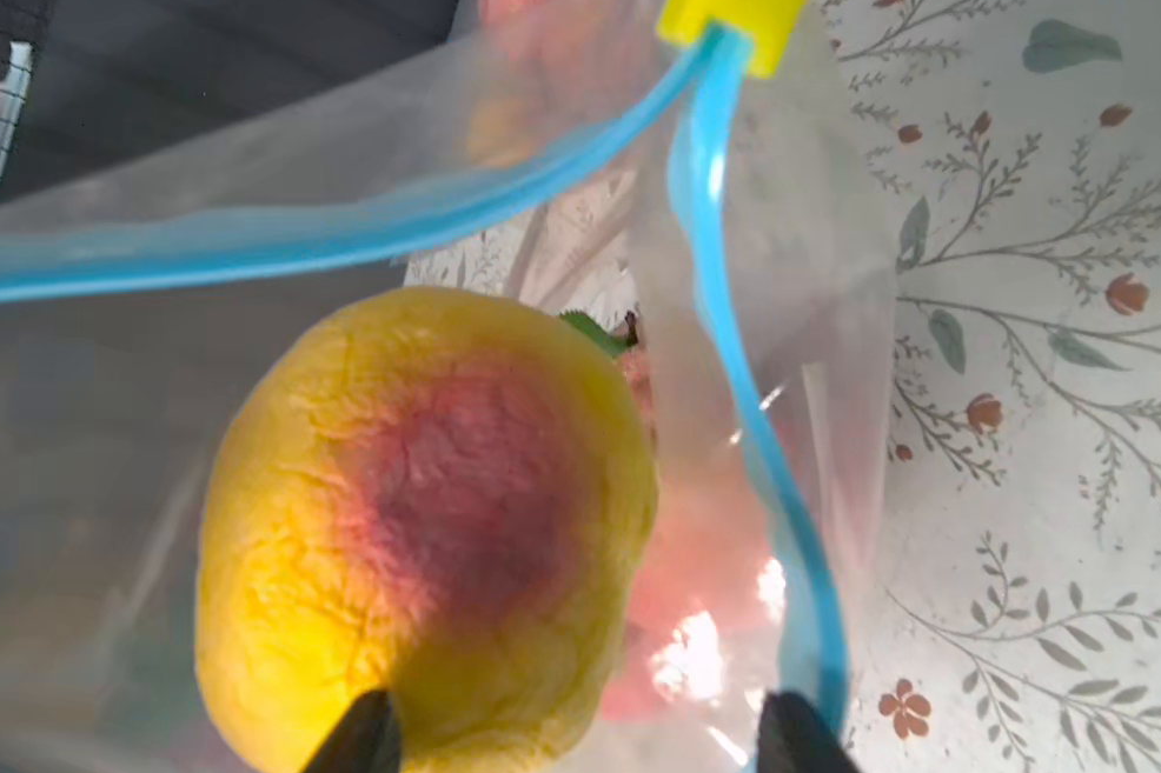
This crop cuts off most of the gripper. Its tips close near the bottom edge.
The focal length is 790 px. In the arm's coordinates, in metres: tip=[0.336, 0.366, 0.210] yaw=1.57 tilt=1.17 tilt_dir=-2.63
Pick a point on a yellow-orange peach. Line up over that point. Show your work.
Yellow-orange peach: pixel (435, 533)
Where the gripper would land: (1153, 731)
Offset right in the image ≈ -0.007 m
Offset up in the image ≈ 0.020 m
Image right, in the arm's axes = (cos(yaw), sin(yaw)) = (cos(1.57), sin(1.57)) = (0.001, 1.000)
Image up, in the arm's axes = (-sin(yaw), cos(yaw)) = (-1.000, 0.001)
Move = offset right × image right + offset up × image up = -0.007 × (0.001, 1.000) + 0.020 × (-1.000, 0.001) = (-0.020, -0.007) m
New position = tip + move = (0.336, 0.366) + (-0.020, -0.007) = (0.316, 0.359) m
Distance to move = √((-0.020)² + (-0.007)²) = 0.021 m
Lined up to begin with (within 0.02 m)? 0.021 ≥ 0.02, so no
